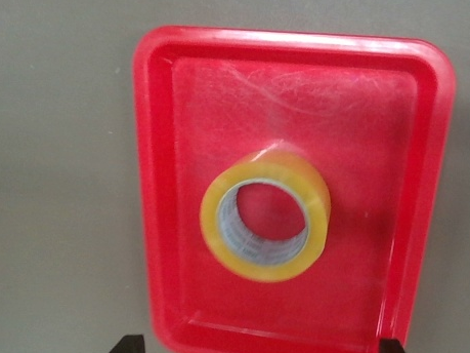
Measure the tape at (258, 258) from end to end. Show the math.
Actual size: about 12.0 cm
Endpoints: (213, 255), (324, 181)
Size in pixels = sqrt((324 - 213)^2 + (255 - 181)^2) = 133 px
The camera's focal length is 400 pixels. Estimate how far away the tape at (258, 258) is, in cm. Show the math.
Distance from the camera = focal length * actual size / size in pixels = 400 * 12.0 / 133 = 36.1 cm
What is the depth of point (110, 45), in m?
0.36
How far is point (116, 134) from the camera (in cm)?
39.2
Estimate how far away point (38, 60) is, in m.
0.38
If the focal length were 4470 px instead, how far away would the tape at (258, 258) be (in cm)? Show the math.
Distance from the camera = focal length * actual size / size in pixels = 4470 * 12.0 / 133 = 403.3 cm
